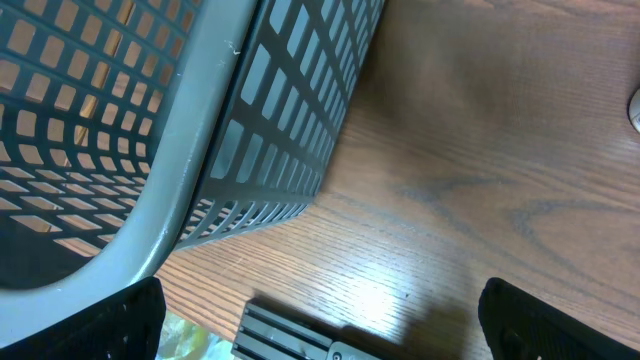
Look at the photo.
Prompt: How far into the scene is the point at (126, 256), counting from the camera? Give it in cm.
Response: 10.7

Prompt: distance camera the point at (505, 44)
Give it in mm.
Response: 338

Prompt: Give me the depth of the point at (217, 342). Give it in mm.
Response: 373

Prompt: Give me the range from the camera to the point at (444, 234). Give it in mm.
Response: 328

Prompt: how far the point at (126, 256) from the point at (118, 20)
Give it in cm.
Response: 29.6

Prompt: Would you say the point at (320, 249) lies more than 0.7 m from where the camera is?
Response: Nope

